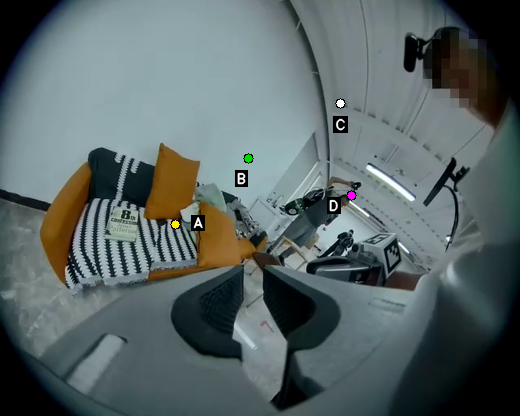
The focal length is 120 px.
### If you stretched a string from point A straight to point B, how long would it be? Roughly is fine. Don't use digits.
four feet

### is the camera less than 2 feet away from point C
no

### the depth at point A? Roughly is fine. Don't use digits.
three feet

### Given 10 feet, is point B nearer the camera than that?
yes

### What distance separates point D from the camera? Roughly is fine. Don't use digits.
fourteen feet

